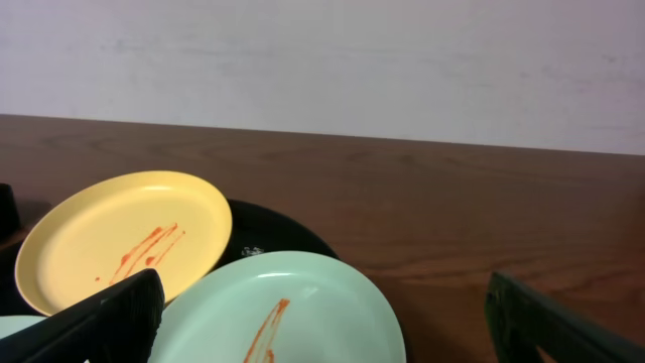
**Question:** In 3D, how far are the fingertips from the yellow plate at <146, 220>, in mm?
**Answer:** 317 mm, roughly.

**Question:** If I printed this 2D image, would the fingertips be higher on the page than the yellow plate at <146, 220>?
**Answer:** No.

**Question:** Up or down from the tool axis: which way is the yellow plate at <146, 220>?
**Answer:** The gripper should go down.

